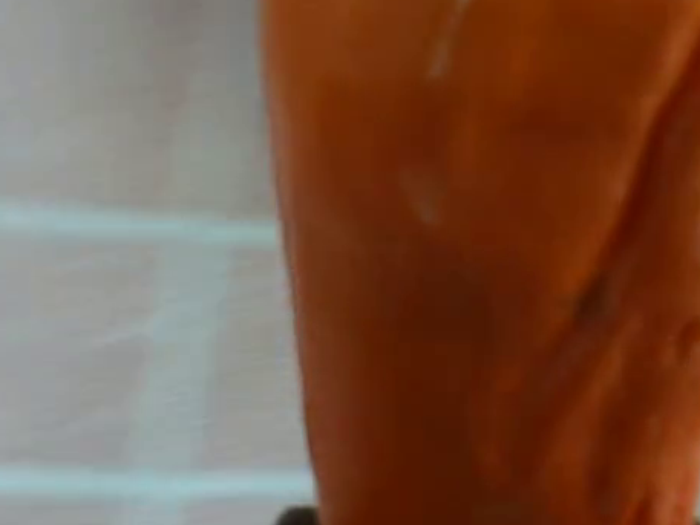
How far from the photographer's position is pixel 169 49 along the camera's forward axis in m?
0.211

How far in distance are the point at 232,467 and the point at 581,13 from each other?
0.159 meters

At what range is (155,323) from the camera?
8.58 inches

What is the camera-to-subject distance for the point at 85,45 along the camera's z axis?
0.683 feet

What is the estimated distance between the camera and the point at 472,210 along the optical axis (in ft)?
0.265

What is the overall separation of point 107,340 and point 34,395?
1.4 cm

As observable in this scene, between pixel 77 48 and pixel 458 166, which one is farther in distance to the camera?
pixel 77 48

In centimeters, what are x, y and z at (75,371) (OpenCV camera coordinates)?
(-4.2, 1.7, 21.7)

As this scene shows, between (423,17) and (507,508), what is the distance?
0.103 ft

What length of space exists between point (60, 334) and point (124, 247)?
1.7 cm

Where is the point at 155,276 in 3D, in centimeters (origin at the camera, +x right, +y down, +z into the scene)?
(-3.0, 0.2, 21.7)

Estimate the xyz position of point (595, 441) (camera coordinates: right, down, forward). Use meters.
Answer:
(0.015, 0.011, 0.086)

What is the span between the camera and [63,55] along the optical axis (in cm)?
20.8

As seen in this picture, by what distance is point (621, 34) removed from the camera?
7.7 cm

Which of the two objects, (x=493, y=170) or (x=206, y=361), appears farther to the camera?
(x=206, y=361)

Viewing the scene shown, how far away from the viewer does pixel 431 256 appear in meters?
0.082

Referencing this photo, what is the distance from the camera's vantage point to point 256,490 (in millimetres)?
226

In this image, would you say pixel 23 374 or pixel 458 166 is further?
pixel 23 374

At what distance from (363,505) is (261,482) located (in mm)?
138

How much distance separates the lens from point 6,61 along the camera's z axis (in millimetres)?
206
